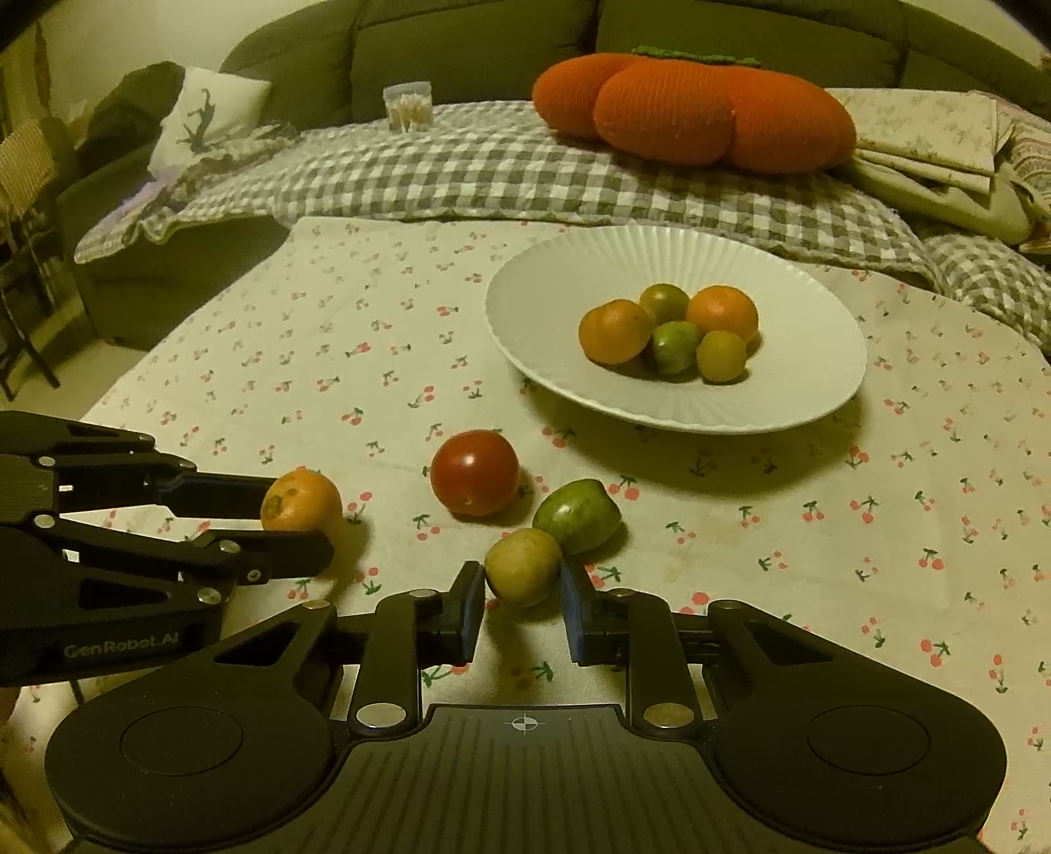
Given that the white cushion at (217, 105) won't move, must the yellowish fruit at (724, 351) go left or right to reach it? Answer: left
Along the horizontal axis of the image, is the orange fruit at (615, 330) left or right of the white plate at (808, 362)? Answer: left
From this view, does the orange fruit at (615, 330) appear narrower than 6 centimeters? Answer: yes
